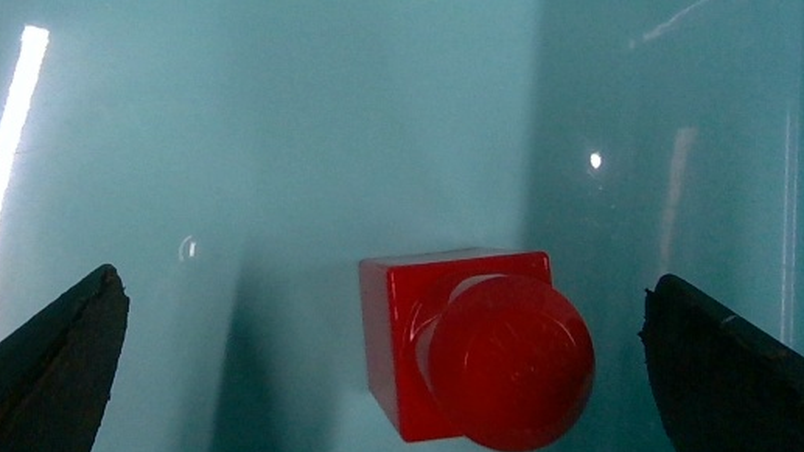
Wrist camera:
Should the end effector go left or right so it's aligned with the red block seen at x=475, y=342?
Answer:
Right
